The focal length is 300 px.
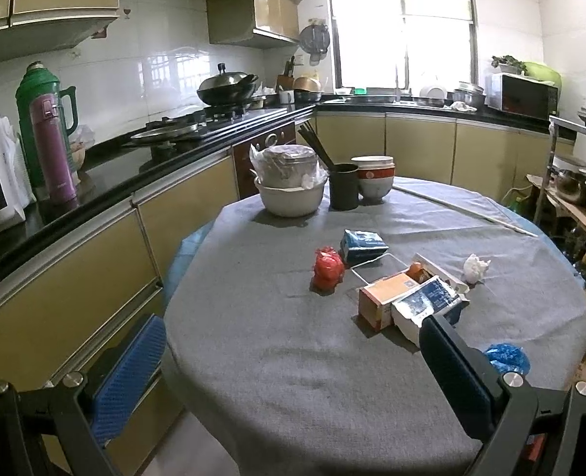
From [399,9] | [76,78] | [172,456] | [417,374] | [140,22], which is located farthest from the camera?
[399,9]

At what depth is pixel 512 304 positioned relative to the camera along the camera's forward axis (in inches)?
15.35

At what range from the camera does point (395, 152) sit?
64.78 inches

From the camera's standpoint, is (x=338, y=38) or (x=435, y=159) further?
(x=338, y=38)

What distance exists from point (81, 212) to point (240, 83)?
1058 millimetres

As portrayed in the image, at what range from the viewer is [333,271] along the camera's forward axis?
1.534 ft

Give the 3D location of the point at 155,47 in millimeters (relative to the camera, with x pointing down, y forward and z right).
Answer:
(-925, 1127, -670)

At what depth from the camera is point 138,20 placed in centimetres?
96.8

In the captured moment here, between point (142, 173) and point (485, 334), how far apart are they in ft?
2.388

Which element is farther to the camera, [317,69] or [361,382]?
[317,69]

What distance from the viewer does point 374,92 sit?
6.670ft

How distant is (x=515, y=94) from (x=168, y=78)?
202.5 cm

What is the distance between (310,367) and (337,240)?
31.6 cm

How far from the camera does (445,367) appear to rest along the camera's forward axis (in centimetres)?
8.4

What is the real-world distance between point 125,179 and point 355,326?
1.795ft

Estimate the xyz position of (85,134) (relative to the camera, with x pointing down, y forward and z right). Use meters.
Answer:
(-0.327, 0.743, -0.664)

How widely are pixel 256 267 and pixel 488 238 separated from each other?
512 millimetres

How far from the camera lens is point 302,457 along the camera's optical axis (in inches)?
9.83

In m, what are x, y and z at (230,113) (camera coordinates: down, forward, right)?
(-0.522, 1.153, -0.262)

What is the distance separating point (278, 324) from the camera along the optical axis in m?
0.421

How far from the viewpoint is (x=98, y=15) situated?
1.781ft

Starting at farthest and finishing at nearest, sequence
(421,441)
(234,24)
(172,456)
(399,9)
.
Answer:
(399,9)
(234,24)
(172,456)
(421,441)

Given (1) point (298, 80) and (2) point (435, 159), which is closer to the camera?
(2) point (435, 159)
